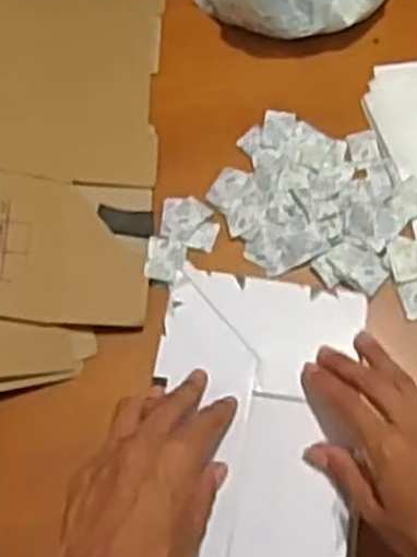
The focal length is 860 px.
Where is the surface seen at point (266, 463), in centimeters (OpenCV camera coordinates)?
(4.0, 12.3, 60.4)

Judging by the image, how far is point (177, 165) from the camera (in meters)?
0.827

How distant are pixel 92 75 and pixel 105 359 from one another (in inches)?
11.06

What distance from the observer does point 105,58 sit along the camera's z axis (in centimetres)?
85.3

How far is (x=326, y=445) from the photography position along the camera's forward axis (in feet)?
1.984

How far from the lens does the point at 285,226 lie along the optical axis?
0.785 meters

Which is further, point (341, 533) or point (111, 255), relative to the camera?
point (111, 255)

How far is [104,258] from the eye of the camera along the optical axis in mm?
781

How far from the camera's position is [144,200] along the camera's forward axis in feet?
2.662

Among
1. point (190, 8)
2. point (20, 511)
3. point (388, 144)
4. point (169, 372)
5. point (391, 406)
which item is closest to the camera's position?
point (391, 406)

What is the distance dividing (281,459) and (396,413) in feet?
0.286

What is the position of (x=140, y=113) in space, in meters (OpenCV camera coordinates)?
(-0.068, -0.164, 0.842)

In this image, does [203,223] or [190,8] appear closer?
[203,223]

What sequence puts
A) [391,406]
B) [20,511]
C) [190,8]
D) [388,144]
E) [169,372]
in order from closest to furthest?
[391,406] → [169,372] → [20,511] → [388,144] → [190,8]

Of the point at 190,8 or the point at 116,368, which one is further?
the point at 190,8

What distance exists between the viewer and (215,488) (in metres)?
0.584

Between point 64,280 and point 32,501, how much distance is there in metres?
0.181

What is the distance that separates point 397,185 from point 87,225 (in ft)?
0.952

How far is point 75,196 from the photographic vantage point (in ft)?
2.613

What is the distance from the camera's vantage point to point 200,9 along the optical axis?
89.7cm

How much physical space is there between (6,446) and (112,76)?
0.358 metres

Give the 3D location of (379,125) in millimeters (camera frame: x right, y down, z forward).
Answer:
(169, -151, 828)

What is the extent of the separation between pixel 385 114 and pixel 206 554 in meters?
0.451
